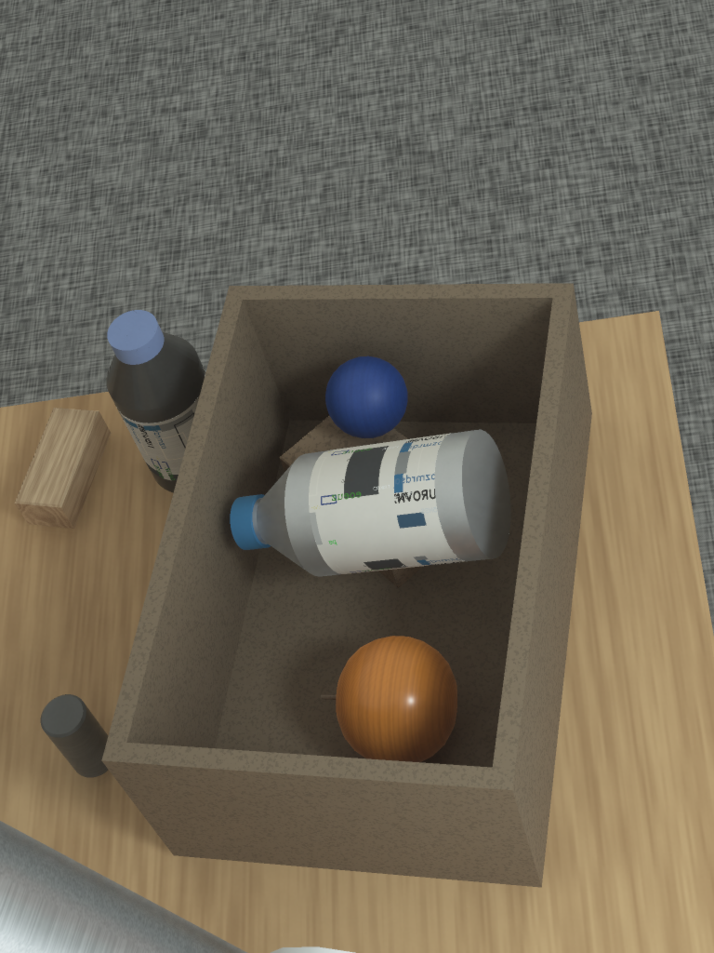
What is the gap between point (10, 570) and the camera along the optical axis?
102.2 cm

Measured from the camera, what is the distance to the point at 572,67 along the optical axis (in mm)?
2228

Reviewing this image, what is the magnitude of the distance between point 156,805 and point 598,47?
1.65 m

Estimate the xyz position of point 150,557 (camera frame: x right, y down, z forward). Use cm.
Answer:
(-12.6, 5.0, 100.6)

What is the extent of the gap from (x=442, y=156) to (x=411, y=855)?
1.49 metres

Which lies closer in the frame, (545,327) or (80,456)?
(545,327)

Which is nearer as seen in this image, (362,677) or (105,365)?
(362,677)

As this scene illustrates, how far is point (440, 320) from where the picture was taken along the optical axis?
0.93 meters

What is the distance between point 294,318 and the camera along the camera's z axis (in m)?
0.95

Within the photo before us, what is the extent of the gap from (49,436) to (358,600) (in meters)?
0.24

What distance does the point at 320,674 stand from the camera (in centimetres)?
93.2

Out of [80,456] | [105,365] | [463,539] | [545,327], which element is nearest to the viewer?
[463,539]

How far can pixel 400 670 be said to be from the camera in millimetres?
845

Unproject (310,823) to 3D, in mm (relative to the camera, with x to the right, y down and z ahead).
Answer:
(-23, 172, 817)

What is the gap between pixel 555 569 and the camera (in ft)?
2.83

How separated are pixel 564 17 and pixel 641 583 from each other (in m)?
1.54

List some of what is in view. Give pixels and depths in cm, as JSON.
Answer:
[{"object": "block", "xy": [63, 468], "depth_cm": 102.6}, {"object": "ball", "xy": [366, 397], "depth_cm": 92.3}]

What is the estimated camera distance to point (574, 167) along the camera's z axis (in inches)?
83.49
